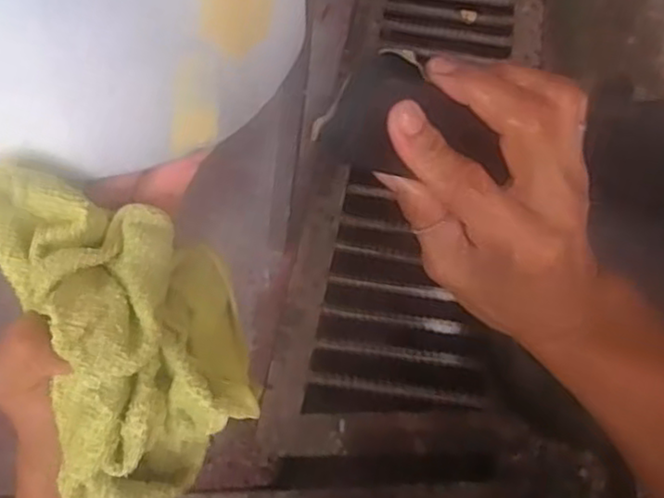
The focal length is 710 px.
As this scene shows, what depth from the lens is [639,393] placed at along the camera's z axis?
35.9 cm

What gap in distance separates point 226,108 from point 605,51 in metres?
1.04

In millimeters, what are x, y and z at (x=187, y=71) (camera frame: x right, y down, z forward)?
(-55, -67, 263)

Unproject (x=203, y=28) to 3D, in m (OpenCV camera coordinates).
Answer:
(-0.047, -0.080, 0.253)

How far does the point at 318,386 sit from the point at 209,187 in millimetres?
317

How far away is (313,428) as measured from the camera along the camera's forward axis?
2.846 feet

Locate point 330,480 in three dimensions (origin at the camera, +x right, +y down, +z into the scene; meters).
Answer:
(-0.004, 0.313, 0.973)

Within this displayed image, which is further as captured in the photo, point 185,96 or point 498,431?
point 498,431

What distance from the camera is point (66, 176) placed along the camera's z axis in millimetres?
287

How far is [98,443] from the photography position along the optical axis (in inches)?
10.12

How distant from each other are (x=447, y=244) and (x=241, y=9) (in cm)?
15.2

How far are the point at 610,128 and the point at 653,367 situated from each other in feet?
1.47

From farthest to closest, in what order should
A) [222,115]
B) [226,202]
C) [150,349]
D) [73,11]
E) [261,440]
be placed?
[226,202], [261,440], [222,115], [150,349], [73,11]

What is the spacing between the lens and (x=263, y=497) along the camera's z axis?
82.3 cm

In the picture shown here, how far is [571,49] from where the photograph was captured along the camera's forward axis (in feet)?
3.88

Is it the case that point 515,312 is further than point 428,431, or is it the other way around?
point 428,431

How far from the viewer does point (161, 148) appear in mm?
285

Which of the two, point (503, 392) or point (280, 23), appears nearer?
point (280, 23)

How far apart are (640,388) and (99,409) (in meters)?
0.26

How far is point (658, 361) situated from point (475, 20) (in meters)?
0.99

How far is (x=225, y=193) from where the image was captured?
99.4 cm

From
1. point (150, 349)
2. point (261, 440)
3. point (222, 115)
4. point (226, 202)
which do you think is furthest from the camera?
point (226, 202)

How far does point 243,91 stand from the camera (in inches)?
11.43
